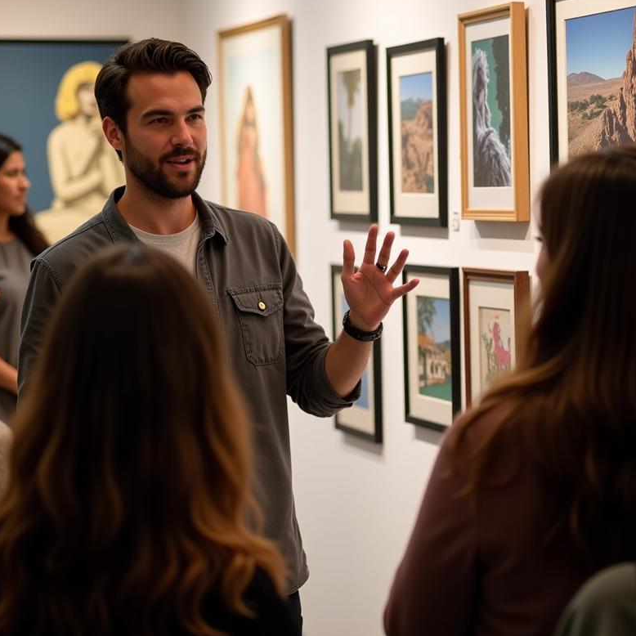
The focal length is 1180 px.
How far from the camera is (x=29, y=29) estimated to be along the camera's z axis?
19.1 feet

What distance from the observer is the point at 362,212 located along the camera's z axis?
418cm

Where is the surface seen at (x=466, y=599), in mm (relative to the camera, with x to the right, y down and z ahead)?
(197, 373, 1566)

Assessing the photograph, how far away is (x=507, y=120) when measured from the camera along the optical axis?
3281 millimetres

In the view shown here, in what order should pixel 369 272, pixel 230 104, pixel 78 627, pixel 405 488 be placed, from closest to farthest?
pixel 78 627 → pixel 369 272 → pixel 405 488 → pixel 230 104

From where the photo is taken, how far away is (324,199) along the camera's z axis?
4.54m

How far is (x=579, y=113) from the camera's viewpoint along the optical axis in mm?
2960

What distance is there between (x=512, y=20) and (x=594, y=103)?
440 mm

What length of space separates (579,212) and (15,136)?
477 centimetres

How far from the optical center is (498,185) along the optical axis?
333 cm

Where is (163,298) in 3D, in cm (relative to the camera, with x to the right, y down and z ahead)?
(-17, -2, 130)

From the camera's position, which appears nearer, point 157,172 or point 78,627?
point 78,627

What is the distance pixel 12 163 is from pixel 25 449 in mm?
3284

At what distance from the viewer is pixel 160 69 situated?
2.76 m

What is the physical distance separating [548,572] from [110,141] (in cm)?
176

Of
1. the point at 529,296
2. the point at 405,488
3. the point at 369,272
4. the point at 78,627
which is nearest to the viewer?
the point at 78,627

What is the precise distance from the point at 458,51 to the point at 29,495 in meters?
2.52

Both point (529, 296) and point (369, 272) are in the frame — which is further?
point (529, 296)

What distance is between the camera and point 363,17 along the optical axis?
4.15 m

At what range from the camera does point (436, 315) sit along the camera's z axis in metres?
3.74

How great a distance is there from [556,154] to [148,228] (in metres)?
1.09

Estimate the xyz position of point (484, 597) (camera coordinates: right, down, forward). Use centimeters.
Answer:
(22, 37, 157)

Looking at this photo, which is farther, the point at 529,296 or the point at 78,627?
the point at 529,296
